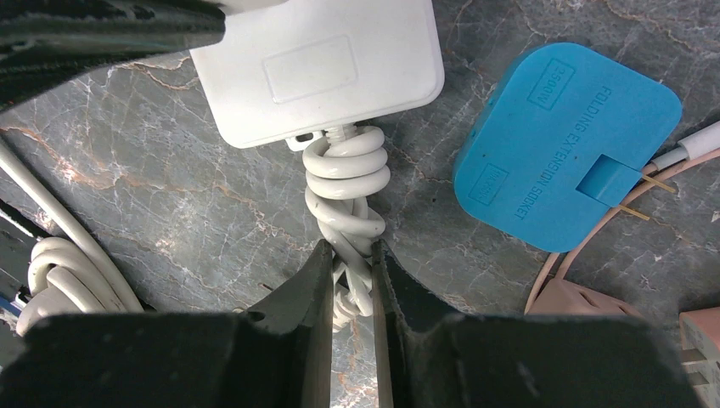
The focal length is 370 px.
Calculate the distance from pixel (x=645, y=64) to pixel (x=131, y=222). Use cm. Round it.
23 cm

I need to know: is pixel (x=177, y=135) nearer the camera than pixel (x=436, y=303) is? Reply YES or NO.
NO

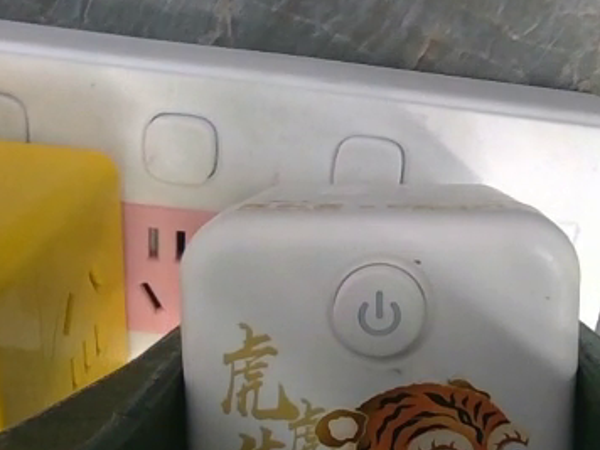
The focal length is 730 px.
Calculate the distance from pixel (x=81, y=321) to pixel (x=299, y=123). Use cm. Round it.
6 cm

I need to know: is pixel (x=364, y=422) nearer the camera than pixel (x=299, y=123) is? Reply YES or NO.
YES

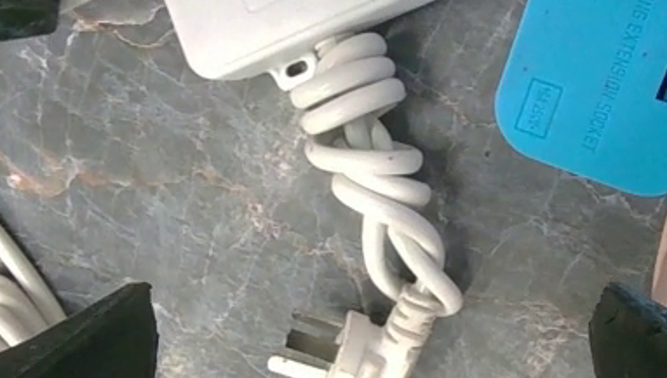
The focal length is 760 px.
Calculate the distance from pixel (x=572, y=303) to pixel (x=119, y=61). Use cm. Round it.
17 cm

I need to know: is pixel (x=572, y=303) nearer the camera than pixel (x=202, y=270) is? Reply YES or NO.
YES

